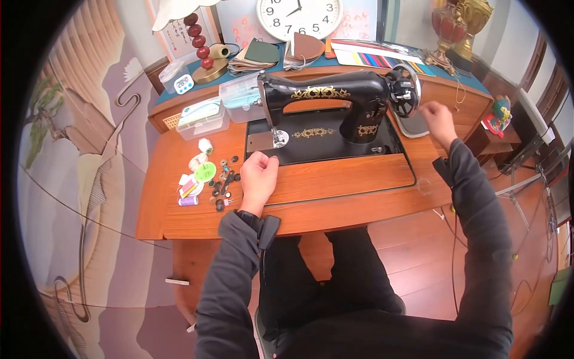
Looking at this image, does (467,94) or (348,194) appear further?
(467,94)

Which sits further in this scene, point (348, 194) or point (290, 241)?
point (290, 241)

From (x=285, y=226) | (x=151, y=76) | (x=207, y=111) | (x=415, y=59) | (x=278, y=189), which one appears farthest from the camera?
(x=151, y=76)

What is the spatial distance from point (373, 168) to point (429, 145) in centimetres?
21.9

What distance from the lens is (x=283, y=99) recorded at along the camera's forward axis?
35.6 cm

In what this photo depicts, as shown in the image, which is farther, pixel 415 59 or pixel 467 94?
pixel 467 94

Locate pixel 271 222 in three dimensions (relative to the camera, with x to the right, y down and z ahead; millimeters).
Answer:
(-58, 73, 347)

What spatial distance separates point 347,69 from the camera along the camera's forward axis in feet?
1.520

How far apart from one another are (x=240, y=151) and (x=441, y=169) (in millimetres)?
496

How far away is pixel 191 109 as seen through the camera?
0.474 metres

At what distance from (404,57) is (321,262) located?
1106 mm

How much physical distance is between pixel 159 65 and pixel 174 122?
48.7 centimetres

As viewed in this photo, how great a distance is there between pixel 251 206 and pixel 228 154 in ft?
0.653

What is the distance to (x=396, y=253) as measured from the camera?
980 mm

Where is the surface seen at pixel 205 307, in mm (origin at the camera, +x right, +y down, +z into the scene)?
(-158, 202, 222)

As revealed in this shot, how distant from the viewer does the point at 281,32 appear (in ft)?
1.766

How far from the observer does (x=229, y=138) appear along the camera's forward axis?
19.46 inches

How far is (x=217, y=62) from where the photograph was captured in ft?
1.712

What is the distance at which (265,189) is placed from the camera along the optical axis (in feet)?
1.204

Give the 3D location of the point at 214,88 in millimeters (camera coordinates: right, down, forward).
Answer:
(-288, -314, 502)

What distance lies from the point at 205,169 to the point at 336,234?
1.548 ft

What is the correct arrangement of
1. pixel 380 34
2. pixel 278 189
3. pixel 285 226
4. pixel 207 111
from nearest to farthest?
1. pixel 285 226
2. pixel 278 189
3. pixel 207 111
4. pixel 380 34

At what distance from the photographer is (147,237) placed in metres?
0.379
